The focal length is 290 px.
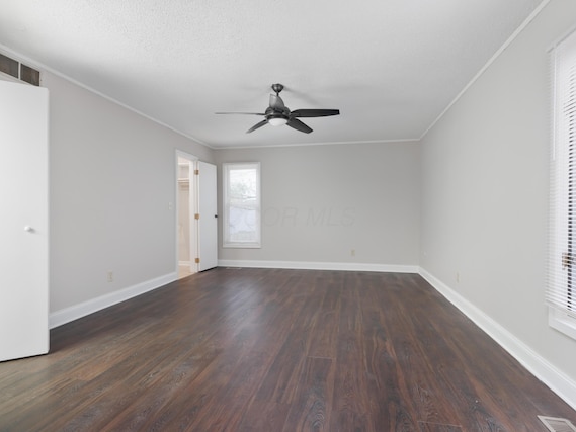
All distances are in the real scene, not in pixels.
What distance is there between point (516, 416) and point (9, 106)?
3911 mm

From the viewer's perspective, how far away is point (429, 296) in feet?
12.7

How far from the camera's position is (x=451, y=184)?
3703 mm

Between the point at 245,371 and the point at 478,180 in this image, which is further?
the point at 478,180

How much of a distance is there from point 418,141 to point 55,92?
551 centimetres

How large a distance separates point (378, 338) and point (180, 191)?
5.46 meters

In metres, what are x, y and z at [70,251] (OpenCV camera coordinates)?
(-2.27, 0.37, 3.04)

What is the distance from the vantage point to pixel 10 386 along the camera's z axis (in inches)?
73.4

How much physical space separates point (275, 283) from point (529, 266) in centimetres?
333

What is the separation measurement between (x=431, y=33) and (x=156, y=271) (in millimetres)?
4427

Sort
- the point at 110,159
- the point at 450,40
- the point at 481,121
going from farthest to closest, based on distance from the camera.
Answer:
1. the point at 110,159
2. the point at 481,121
3. the point at 450,40

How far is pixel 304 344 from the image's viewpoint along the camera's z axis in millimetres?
2444

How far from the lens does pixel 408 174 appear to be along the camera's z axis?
5545 millimetres

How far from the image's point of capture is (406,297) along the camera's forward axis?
3.86 m

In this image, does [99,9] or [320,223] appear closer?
[99,9]

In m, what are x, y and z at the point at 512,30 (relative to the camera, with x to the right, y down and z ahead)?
(1.73, -1.43, 2.20)

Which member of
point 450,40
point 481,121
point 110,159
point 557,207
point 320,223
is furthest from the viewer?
point 320,223

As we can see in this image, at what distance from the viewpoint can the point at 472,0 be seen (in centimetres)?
189

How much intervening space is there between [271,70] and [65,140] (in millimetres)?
2243

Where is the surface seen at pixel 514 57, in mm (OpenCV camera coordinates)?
(1794, -1257, 2264)

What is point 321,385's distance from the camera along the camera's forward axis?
1839 millimetres

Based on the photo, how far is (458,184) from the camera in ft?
11.4
